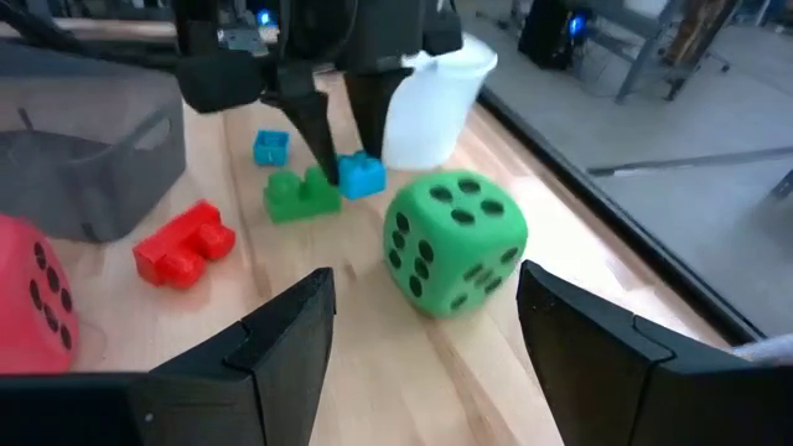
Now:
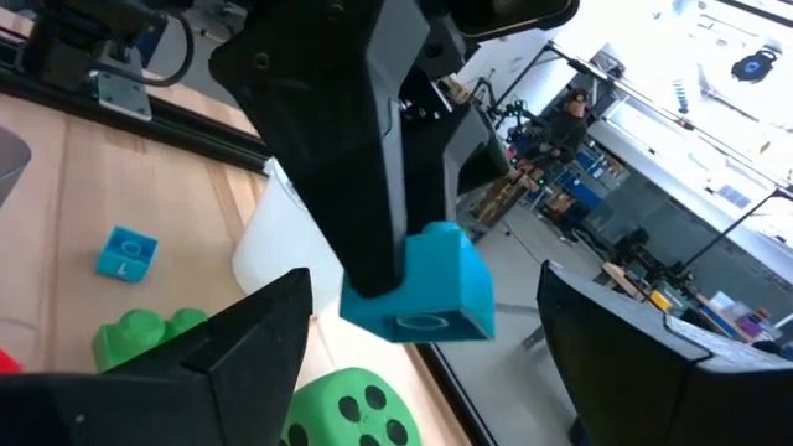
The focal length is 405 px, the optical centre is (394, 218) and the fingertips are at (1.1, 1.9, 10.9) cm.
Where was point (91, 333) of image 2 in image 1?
[260, 198]
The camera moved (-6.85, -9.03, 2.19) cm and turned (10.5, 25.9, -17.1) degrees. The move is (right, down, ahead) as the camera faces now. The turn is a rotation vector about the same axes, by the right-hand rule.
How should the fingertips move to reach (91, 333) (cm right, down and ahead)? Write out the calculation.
In image 1: (260, 198)
Lens distortion: small
Corrected for the turn = (260, 198) rotated by (-10.5, -25.9, 17.1) degrees = (9, 194)
Parallax in y = 194 - 333 = -139 px
Pixels from centre = 194 - 218 = -24 px
Depth = (focal length · move down - pixels from centre · move ahead) / parallax = (405 · (-9.03) - (-24) · 2.19) / (-139) = (-3657.15 - (-52.56)) / (-139) = -3604.59 / (-139) = 25.9 cm
Right of the camera ≈ -19.7 cm
Down from the camera ≈ 7.6 cm
Offset = (right, down, depth) - fingertips = (-19.7, 7.6, 25.9) - (1.1, 1.9, 10.9) = (-20.8, 5.7, 15.0) cm
Would the fingertips close on that exact spot? no
